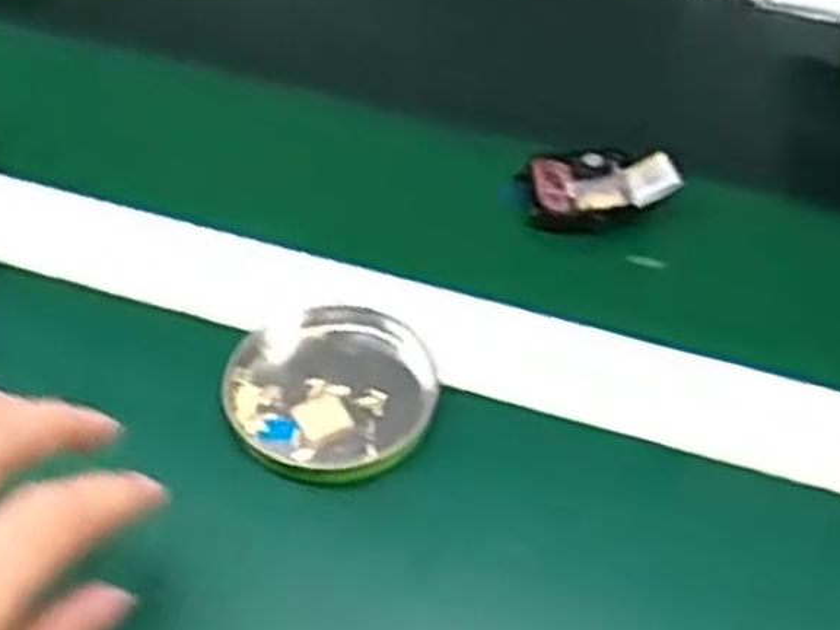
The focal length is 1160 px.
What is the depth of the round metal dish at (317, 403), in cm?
37.3
